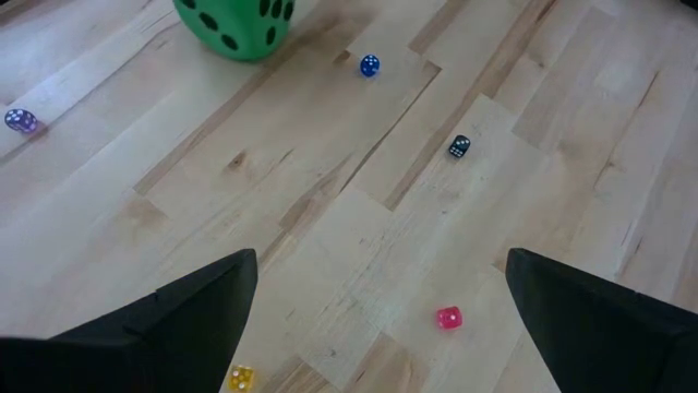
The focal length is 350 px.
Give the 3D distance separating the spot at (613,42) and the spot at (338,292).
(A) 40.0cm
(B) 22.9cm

A

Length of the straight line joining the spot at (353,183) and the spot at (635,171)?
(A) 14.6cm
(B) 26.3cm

B

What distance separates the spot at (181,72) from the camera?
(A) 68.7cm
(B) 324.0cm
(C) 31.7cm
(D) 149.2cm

C

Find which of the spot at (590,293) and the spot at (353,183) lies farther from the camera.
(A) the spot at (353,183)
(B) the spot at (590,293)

A

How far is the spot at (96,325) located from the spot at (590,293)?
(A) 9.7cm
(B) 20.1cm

A

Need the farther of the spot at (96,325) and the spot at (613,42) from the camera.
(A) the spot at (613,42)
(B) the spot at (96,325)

A

